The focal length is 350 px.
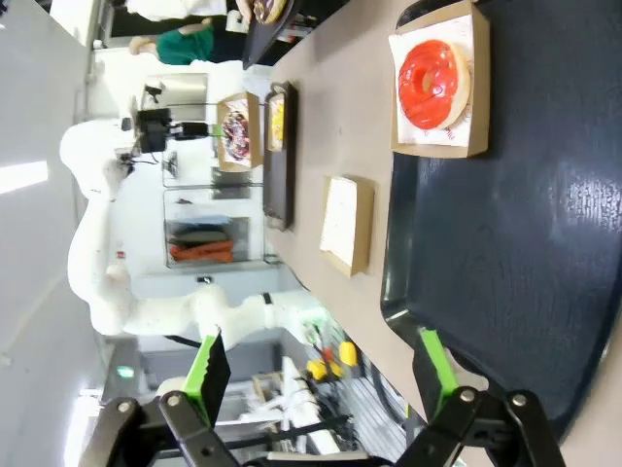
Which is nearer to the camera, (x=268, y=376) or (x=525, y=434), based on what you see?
(x=525, y=434)

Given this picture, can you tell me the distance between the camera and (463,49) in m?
0.25

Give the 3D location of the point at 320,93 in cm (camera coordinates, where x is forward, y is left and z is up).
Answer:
(65.6, -0.9, 29.1)

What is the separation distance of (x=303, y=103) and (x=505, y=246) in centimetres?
61.0

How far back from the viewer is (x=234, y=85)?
150.57 inches

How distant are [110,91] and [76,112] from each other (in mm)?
531

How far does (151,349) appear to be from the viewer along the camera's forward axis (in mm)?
3981

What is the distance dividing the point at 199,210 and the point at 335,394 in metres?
3.48

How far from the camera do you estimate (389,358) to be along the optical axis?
468 mm

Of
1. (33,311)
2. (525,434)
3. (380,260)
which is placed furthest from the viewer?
(33,311)

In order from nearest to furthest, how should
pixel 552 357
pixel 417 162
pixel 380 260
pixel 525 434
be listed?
pixel 525 434 → pixel 552 357 → pixel 417 162 → pixel 380 260

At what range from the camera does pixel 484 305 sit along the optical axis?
0.978ft

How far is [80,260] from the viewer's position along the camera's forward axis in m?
0.65

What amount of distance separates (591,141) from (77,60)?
428.8 cm

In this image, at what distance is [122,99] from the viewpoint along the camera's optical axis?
3.49m

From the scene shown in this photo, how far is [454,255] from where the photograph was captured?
0.34 m

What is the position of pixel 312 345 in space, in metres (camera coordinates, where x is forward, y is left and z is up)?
(1.065, 0.010, -0.324)

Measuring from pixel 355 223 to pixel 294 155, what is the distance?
0.39 m

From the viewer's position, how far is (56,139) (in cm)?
266.3

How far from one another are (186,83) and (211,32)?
5.174 ft

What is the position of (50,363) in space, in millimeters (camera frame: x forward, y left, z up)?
(2317, 2306, -1057)

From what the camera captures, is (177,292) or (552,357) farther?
(177,292)

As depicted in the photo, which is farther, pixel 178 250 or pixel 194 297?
pixel 178 250
